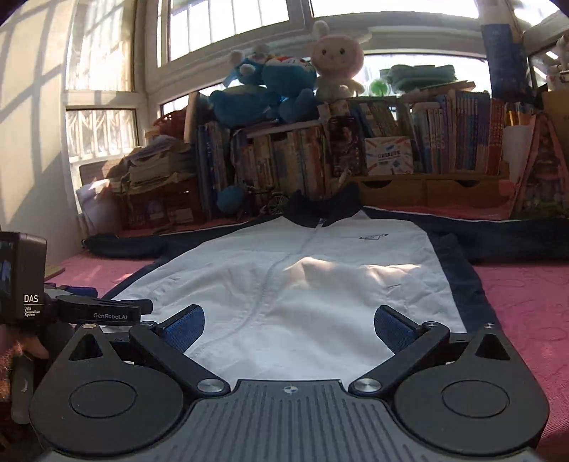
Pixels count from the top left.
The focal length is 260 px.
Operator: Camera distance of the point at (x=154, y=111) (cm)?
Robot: 91.9 cm or so.
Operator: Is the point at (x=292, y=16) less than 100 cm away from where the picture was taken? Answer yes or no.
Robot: yes
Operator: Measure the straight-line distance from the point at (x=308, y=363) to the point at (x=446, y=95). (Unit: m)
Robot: The distance is about 0.682 m.
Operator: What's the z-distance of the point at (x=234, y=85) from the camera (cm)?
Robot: Around 69.5 cm.
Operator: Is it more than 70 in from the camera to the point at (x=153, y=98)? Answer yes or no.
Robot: no
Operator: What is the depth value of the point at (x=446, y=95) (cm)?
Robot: Close to 50.8 cm.
